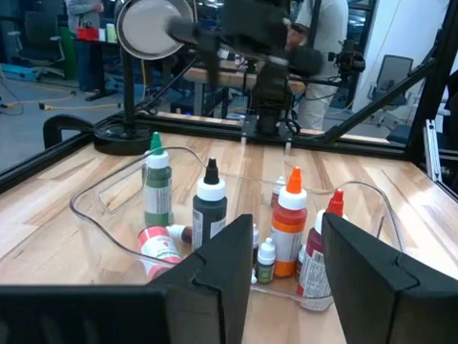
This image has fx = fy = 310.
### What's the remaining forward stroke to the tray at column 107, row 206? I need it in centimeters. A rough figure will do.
The tray at column 107, row 206 is 29 cm ahead.

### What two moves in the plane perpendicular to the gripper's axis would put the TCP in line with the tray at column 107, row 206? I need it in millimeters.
Move 227 mm left and 132 mm down.

